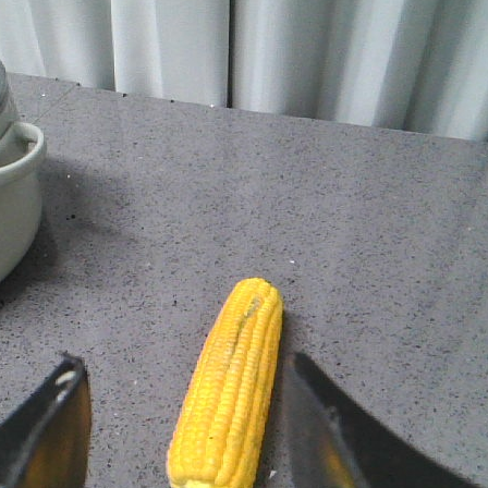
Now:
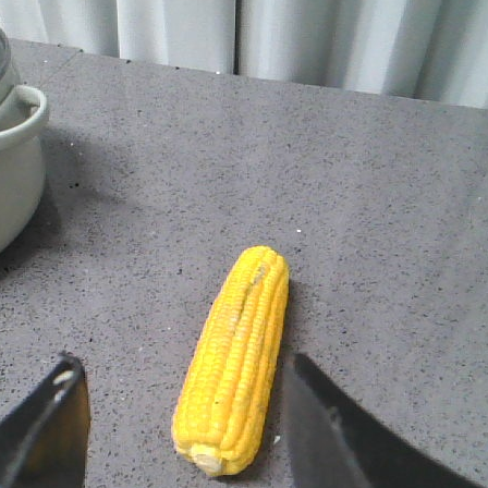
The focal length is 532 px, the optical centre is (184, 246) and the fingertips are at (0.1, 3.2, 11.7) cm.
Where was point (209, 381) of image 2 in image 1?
[204, 416]
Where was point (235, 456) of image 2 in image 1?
out of view
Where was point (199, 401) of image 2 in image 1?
[194, 436]
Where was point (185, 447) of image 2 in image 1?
[180, 483]
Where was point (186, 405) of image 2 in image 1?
[181, 440]
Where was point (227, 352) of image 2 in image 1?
[221, 386]
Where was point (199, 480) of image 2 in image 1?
out of view
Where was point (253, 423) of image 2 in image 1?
[247, 458]
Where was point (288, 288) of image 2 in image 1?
[281, 319]
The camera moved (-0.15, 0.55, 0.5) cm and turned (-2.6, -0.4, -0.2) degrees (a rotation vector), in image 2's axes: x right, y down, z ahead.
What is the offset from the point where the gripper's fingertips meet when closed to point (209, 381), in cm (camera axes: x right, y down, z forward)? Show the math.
Match in image 1: (204, 416)
Lens distortion: small
Without the rotation = (204, 416) rotated by (2.6, 0.4, 0.2) degrees = (207, 390)
Disparity in y = 390 - 381 = 9 px, too small to triangulate
Depth by eye ≈ 28.7 cm
Right of the camera = (x - centre x) * depth / focal length = (209 - 184) * 28.7 / 532 = 1.3 cm
Down from the camera = (y - centre y) * depth / focal length = (381 - 246) * 28.7 / 532 = 7.3 cm
Offset = (right, down, depth) - fingertips = (1.3, 7.3, 28.7) - (0.1, 3.2, 11.7) = (1.2, 4.1, 17.0) cm
Would the fingertips close on that exact spot? no
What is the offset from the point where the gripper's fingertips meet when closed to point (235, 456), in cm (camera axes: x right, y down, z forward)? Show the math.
Match in image 1: out of view, so can't triangulate
Depth by eye ≈ 27.0 cm
Right of the camera = (x - centre x) * depth / focal length = (235 - 184) * 27.0 / 532 = 2.6 cm
Down from the camera = (y - centre y) * depth / focal length = (456 - 246) * 27.0 / 532 = 10.7 cm
Offset = (right, down, depth) - fingertips = (2.6, 10.7, 27.0) - (0.1, 3.2, 11.7) = (2.5, 7.5, 15.3) cm
Would the fingertips close on that exact spot? no
